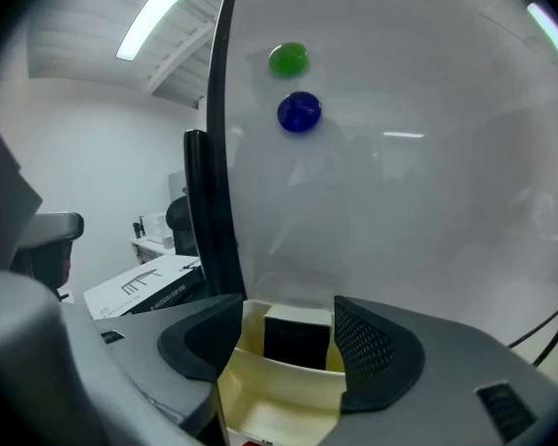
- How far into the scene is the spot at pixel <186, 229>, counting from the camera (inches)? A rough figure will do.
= 29
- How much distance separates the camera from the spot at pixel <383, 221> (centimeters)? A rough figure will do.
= 9
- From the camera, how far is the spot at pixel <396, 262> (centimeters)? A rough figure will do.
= 9
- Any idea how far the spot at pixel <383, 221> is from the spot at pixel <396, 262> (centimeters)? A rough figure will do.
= 3
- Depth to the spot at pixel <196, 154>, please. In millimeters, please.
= 118
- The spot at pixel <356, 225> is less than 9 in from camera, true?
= yes
